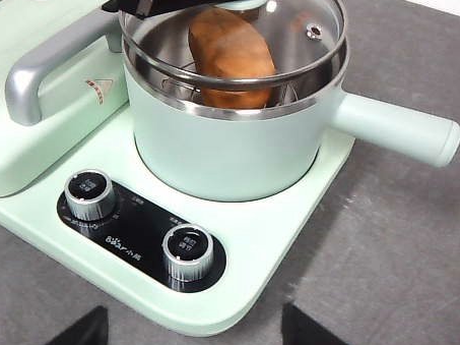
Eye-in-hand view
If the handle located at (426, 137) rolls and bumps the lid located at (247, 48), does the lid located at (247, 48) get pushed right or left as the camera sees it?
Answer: Left
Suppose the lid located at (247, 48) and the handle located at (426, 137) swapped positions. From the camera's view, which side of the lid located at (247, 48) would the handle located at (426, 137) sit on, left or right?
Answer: Left
